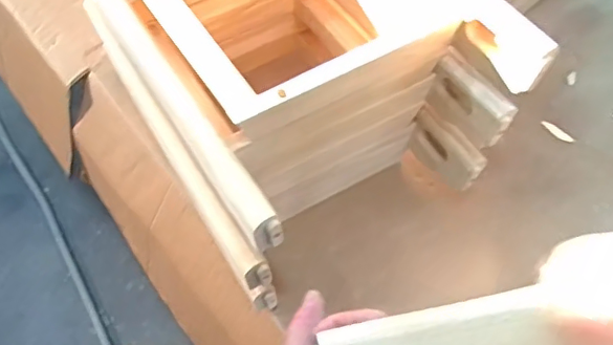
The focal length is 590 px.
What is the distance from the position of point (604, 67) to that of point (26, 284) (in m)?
1.390

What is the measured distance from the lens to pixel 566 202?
86.0 centimetres

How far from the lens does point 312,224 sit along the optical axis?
2.614ft

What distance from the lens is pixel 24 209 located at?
5.100ft

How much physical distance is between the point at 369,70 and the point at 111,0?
1.176 feet

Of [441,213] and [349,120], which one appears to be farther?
[441,213]

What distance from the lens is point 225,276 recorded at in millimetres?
782

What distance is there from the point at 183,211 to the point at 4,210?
965mm

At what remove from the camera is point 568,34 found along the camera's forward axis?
104.1cm

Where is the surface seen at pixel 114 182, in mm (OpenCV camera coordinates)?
(-323, 18, 961)

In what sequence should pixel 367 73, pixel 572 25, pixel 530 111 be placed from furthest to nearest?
pixel 572 25, pixel 530 111, pixel 367 73

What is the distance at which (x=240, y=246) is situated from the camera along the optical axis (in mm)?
626

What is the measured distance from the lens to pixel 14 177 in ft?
5.232

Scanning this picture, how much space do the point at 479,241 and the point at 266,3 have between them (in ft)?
1.474

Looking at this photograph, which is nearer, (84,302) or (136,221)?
(136,221)

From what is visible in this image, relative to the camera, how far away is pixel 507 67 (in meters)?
0.661

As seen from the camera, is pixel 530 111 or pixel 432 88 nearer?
pixel 432 88

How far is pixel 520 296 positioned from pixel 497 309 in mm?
22

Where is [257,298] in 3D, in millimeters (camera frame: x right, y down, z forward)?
(-59, 150, 698)

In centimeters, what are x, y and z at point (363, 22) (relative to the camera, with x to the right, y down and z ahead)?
(7.2, -19.3, 77.0)

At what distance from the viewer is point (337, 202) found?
825mm

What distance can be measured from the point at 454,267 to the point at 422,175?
0.147m

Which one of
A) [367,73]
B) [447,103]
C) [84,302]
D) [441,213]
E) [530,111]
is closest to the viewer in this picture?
[367,73]
